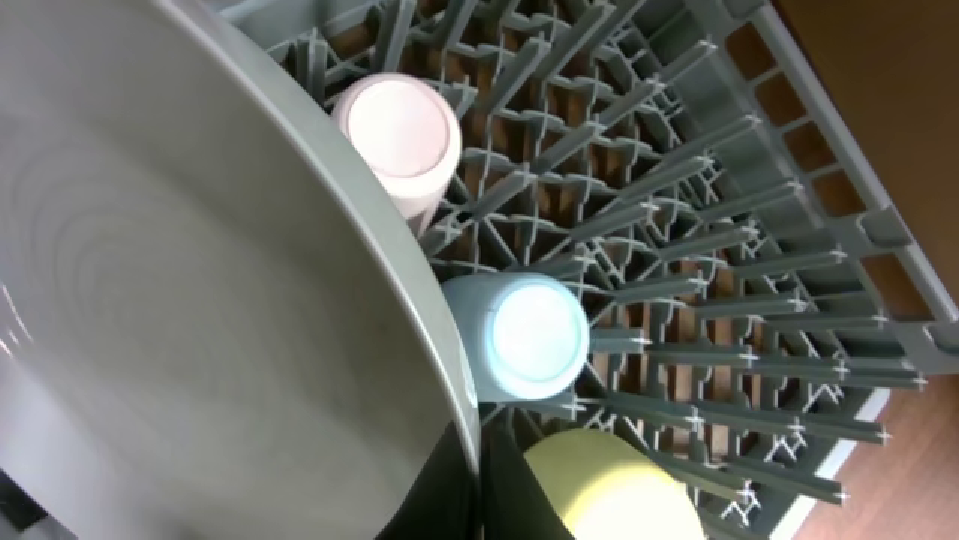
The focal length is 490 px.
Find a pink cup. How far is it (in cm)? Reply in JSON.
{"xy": [397, 126], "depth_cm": 21.3}
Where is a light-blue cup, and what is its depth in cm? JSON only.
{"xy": [532, 333], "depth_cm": 21.9}
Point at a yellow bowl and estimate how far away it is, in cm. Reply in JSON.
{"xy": [607, 492], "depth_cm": 23.7}
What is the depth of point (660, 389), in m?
0.35
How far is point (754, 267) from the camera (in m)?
0.38
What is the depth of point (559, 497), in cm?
23.8
